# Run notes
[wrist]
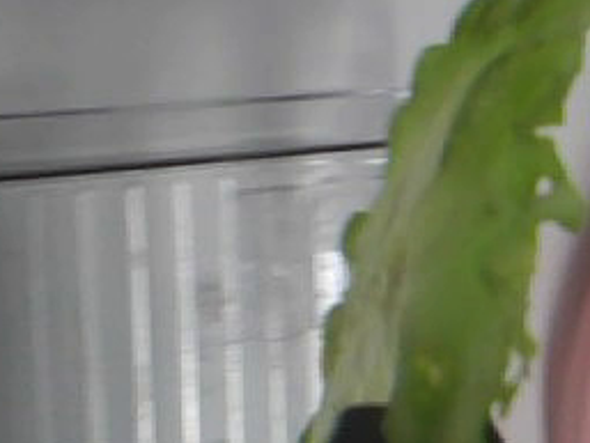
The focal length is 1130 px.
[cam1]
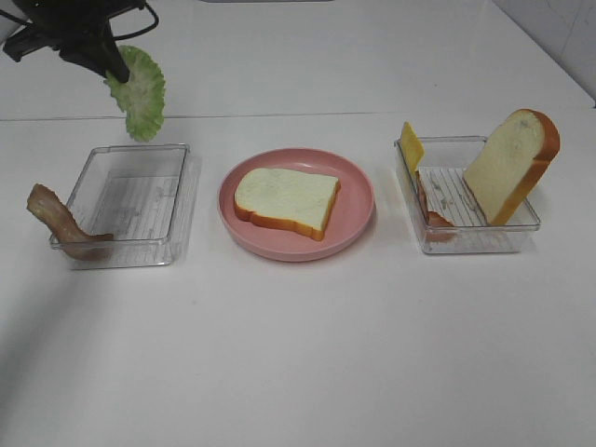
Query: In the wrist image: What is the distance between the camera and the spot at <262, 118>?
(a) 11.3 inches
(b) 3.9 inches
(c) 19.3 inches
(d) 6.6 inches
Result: a
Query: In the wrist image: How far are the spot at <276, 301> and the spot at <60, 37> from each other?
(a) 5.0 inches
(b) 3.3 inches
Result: b
